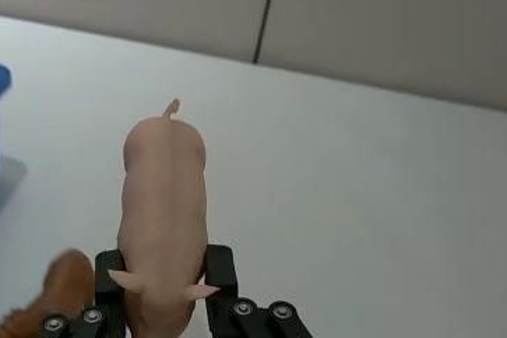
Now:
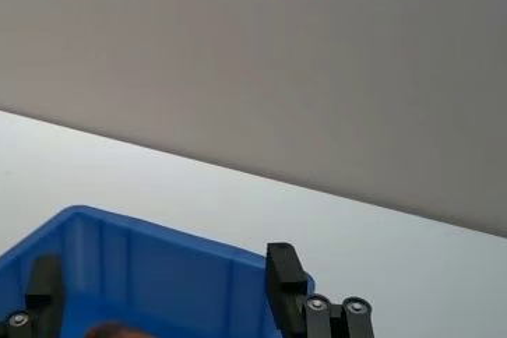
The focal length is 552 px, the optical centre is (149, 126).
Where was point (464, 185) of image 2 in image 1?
[187, 8]
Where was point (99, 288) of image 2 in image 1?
out of view
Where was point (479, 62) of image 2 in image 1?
out of view
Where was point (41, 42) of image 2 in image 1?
out of view
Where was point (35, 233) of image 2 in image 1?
out of view
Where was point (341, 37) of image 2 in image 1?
out of view
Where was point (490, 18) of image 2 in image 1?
out of view
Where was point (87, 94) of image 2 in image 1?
out of view
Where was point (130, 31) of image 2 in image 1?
out of view
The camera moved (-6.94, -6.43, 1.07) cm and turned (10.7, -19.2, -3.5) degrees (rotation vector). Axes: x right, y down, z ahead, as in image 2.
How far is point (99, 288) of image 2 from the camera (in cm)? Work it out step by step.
In image 1: out of view, so can't triangulate
Estimated depth: about 41.3 cm
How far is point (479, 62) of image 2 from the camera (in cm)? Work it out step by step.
In image 1: out of view, so can't triangulate
Estimated depth: about 47.2 cm
